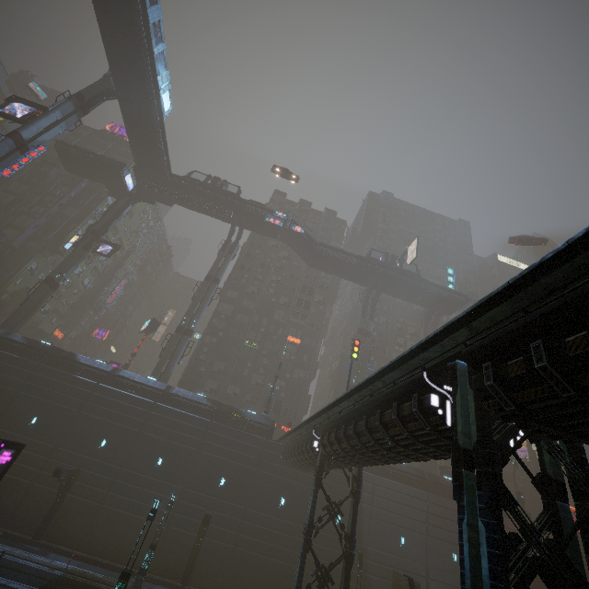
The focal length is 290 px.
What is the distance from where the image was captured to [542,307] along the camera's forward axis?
6.02 metres

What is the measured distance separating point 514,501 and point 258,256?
5153cm

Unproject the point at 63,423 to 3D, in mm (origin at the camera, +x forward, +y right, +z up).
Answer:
(27609, -21613, -12122)

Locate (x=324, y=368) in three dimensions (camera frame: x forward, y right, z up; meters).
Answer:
(68.88, 7.00, -17.33)

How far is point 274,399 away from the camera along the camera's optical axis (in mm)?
42281

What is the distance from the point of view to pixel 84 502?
81.8 ft

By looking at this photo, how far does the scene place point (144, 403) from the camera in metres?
29.7

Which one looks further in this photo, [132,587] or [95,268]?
[95,268]

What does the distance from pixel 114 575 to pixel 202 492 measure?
775cm

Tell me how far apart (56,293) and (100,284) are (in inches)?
411

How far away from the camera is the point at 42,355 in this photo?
100 ft

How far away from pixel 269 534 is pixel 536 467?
147 feet

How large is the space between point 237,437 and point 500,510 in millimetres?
27623

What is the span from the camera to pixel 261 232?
48.4m

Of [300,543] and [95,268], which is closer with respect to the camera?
[300,543]

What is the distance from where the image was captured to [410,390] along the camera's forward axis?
10109mm

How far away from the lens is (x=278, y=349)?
48031mm

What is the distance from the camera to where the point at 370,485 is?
30281mm

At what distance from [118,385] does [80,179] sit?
45.8m

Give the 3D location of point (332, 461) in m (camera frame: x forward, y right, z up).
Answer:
(19.42, 2.52, -11.02)

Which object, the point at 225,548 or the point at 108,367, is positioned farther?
the point at 108,367

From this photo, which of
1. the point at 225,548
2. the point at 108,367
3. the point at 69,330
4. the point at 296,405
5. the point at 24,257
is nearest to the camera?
the point at 225,548

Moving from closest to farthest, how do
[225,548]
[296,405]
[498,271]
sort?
[225,548] < [296,405] < [498,271]
